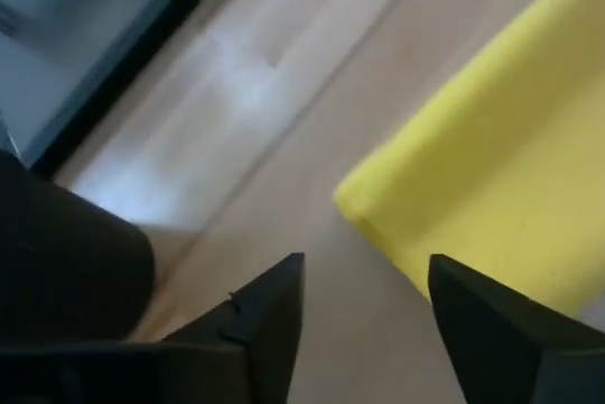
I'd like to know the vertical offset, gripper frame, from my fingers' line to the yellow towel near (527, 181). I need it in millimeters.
Up 15mm.

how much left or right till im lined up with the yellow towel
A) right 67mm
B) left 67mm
A

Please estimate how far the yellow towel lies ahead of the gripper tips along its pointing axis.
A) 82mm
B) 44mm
B

